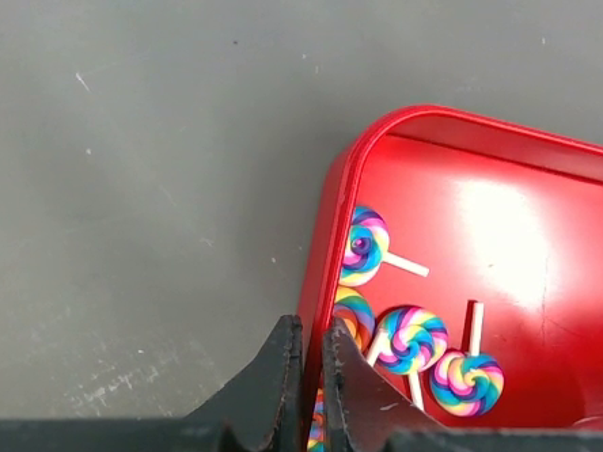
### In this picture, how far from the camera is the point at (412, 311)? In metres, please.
0.179

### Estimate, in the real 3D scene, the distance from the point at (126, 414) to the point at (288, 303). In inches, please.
2.8

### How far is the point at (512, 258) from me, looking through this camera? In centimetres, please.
18.6

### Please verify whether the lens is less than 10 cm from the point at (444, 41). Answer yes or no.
No.

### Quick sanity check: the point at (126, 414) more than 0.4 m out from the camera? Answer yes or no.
No.

